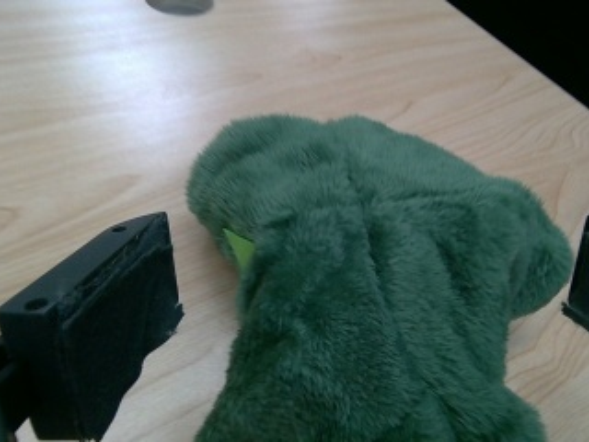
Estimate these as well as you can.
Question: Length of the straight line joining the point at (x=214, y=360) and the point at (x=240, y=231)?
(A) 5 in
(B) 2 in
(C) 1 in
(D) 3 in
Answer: B

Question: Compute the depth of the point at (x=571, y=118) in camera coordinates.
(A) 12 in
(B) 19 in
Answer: A

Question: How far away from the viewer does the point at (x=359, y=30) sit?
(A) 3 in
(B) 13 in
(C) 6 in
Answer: B

